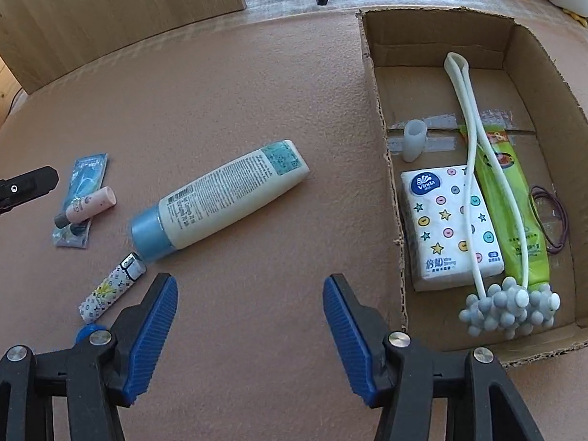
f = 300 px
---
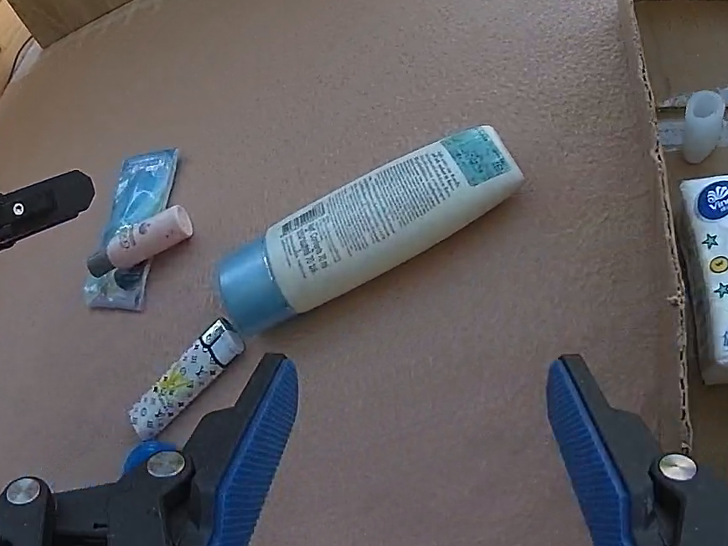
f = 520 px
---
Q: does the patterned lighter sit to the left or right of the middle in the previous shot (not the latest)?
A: Left
